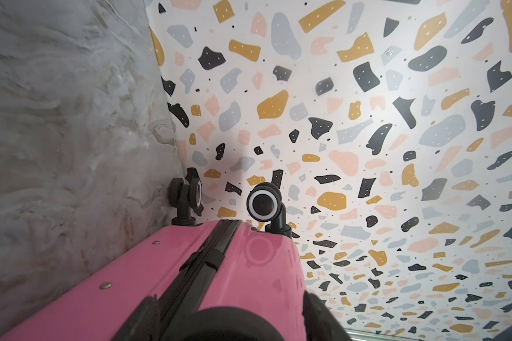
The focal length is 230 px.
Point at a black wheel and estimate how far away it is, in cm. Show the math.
Pixel: (178, 182)
Edges: (170, 204), (178, 177)
Apparent size = √((178 − 170)² + (204 − 177)²) = 28 px
Physical size ≈ 4.7 cm
Distance from the camera = focal length × physical size ÷ apparent size = 230 × 4.7 ÷ 28 = 38.6 cm
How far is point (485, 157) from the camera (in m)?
0.39
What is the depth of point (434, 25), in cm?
29.8
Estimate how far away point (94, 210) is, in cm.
23.9
